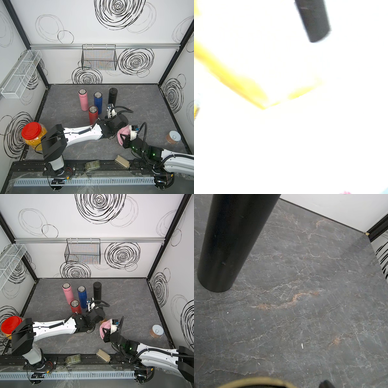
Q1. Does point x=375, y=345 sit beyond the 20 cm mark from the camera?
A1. Yes.

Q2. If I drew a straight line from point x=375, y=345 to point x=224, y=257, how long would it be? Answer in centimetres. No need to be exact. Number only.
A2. 38

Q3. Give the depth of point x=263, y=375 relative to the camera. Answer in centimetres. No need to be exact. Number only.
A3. 27

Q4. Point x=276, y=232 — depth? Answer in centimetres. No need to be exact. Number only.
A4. 43

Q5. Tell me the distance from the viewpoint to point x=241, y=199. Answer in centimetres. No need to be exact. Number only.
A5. 16

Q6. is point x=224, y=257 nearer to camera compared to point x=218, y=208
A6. No.

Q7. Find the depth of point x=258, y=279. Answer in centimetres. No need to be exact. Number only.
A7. 34

